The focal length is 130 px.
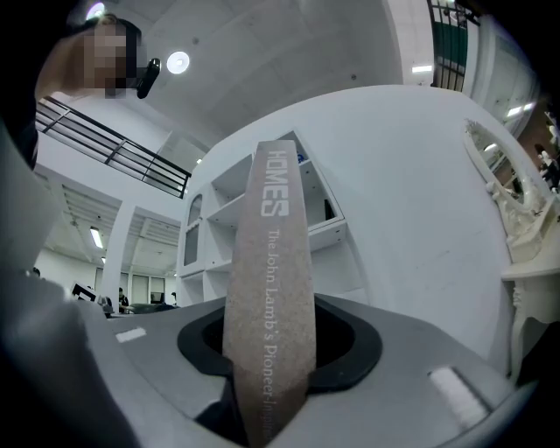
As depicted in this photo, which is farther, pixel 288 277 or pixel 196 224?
pixel 196 224

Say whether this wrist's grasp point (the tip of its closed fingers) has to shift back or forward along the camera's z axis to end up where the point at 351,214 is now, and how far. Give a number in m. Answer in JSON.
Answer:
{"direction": "forward", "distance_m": 0.540}

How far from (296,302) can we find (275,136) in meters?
1.51

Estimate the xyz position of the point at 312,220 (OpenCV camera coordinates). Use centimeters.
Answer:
(18.1, -2.4, 70.4)

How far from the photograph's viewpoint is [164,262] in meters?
3.96

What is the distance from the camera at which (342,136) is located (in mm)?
811

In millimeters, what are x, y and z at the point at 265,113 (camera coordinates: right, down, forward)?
(-419, -3390, 3283)

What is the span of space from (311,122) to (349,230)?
1186 mm

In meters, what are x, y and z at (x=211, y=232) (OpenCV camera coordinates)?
(-0.426, 0.043, 0.774)

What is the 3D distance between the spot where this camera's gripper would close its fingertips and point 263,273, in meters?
0.04

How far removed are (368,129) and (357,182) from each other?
19.19 inches

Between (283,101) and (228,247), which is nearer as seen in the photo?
(228,247)

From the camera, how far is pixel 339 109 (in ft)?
3.01

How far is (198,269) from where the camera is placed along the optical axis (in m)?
0.65

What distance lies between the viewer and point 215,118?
3069mm

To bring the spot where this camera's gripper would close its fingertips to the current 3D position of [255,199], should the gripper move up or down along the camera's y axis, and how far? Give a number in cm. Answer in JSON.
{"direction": "up", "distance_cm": 7.3}

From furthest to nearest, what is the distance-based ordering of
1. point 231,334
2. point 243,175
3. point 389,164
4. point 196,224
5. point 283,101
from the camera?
1. point 283,101
2. point 243,175
3. point 196,224
4. point 389,164
5. point 231,334

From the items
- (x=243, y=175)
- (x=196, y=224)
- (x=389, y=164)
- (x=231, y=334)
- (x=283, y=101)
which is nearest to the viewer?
(x=231, y=334)

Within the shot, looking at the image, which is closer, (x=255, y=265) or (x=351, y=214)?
(x=255, y=265)

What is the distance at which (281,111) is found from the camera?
56.58 inches

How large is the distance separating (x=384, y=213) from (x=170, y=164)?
3.58 metres

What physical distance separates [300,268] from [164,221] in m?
2.67

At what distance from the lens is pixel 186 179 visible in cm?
257.5

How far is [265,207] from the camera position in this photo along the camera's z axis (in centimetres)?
9.6

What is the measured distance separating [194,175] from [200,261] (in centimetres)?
243.1

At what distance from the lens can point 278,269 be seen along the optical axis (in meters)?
0.08

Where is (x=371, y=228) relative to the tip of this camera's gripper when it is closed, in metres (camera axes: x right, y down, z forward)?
(0.460, -0.036, 0.468)
